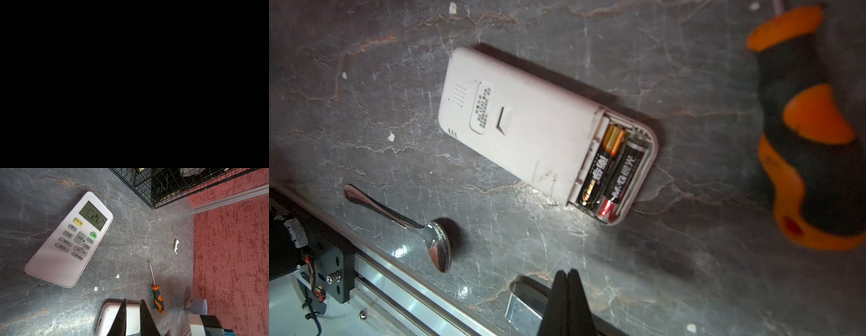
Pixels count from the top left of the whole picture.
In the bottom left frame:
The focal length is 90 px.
### Roughly how long would you say the white display remote near (x=69, y=240) is?
Options: 0.129 metres | 0.226 metres
0.129 metres

### What's the as-the-crow-flies distance from the loose battery cover near (x=176, y=246) to the white display remote near (x=69, y=240)?
Options: 0.401 metres | 0.192 metres
0.401 metres

### Which of the loose battery cover near (x=176, y=246) and the white display remote near (x=69, y=240) is the camera farther from?
Options: the loose battery cover | the white display remote
the loose battery cover

